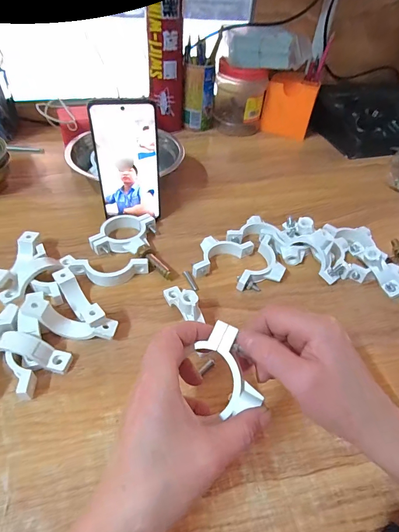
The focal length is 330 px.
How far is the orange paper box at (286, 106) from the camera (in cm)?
67.1
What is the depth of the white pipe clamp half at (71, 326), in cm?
32.9
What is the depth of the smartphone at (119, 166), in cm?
41.0
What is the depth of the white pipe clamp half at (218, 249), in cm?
42.1
